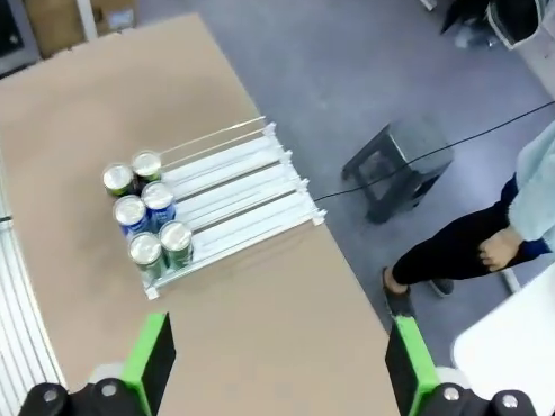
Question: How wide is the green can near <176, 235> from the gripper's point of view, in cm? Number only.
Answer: 4.7

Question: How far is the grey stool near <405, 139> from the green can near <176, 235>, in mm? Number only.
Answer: 1211

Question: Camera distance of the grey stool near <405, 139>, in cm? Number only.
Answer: 156.6

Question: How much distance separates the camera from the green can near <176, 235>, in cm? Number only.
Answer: 63.1

